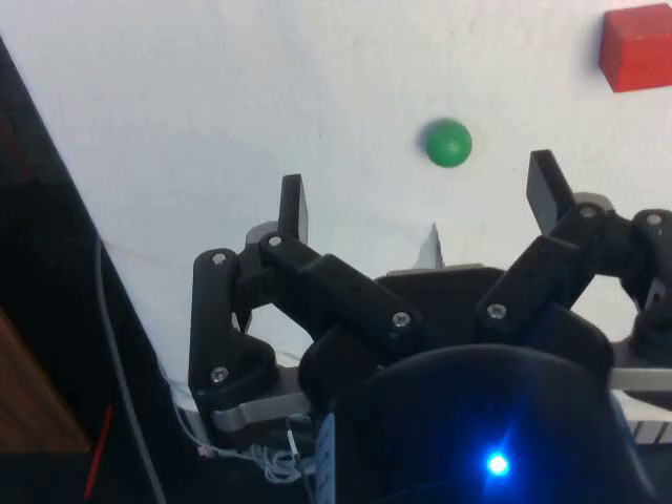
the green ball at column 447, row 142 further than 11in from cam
Yep.

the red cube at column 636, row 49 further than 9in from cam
Yep.

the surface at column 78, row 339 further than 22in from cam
Yep.

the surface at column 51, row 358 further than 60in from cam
Nope.

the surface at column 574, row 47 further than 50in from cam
Nope.

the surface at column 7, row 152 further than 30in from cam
Yep.

